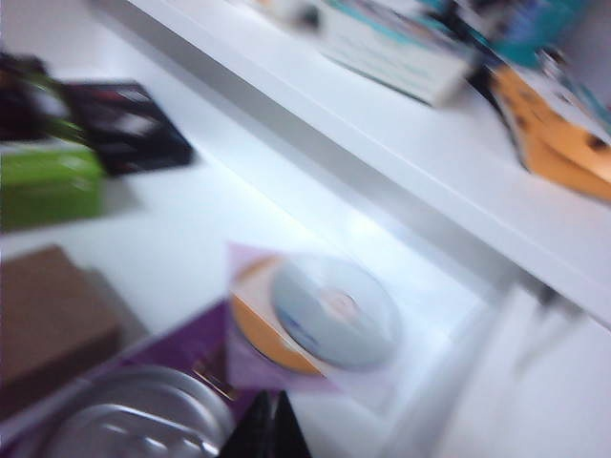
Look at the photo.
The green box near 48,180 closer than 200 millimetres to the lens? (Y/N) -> N
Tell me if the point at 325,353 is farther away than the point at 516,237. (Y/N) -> Y
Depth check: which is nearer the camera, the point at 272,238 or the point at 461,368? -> the point at 461,368
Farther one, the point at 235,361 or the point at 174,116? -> the point at 174,116
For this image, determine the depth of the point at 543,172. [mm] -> ~323 millimetres
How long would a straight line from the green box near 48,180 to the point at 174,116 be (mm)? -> ~210 millimetres
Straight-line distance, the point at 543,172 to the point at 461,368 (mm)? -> ~164 millimetres
